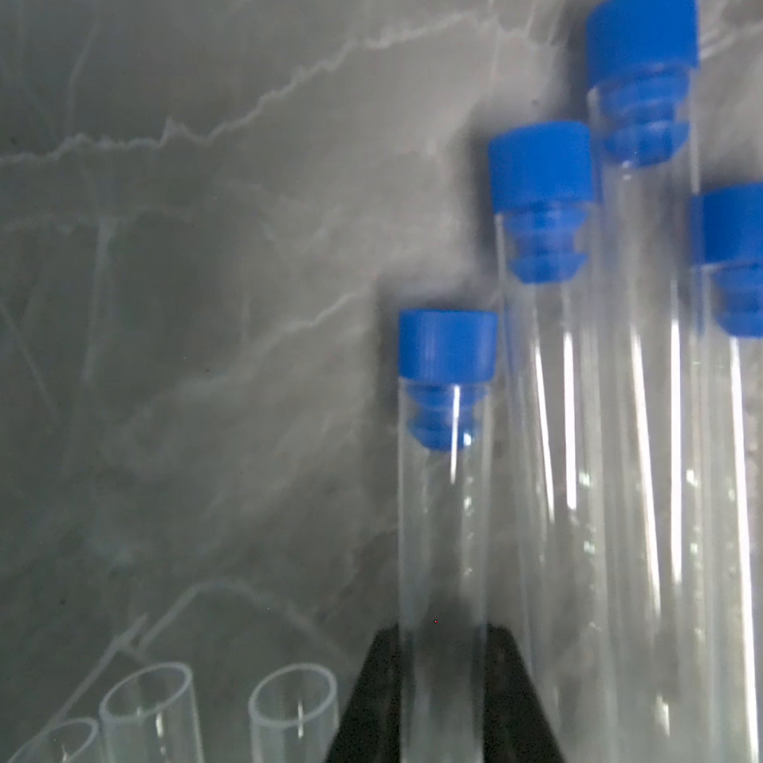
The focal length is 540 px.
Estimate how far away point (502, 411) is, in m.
0.093
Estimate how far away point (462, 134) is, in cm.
8.9
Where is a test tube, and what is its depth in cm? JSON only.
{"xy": [443, 338], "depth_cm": 8.8}
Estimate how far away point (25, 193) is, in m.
0.101
